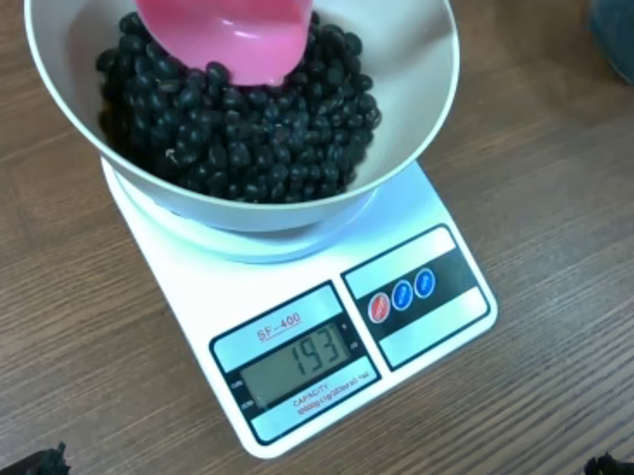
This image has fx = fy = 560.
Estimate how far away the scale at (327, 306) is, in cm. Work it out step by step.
Actual span ~ 15.0 cm
Edges: (176, 316), (429, 181)
Span in pixels = sqrt((429 - 176)**2 + (316 - 181)**2) = 287 px
Distance from the camera = focal length * actual span / span in pixels = 560 * 15.0 / 287 = 29.3 cm
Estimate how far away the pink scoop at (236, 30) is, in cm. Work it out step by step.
Actual span ~ 6.7 cm
Edges: (149, 30), (306, 30)
Span in pixels = 306 - 149 = 157 px
Distance from the camera = focal length * actual span / span in pixels = 560 * 6.7 / 157 = 23.9 cm
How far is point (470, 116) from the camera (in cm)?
35.5
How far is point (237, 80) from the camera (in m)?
0.255
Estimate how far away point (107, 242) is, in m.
0.282
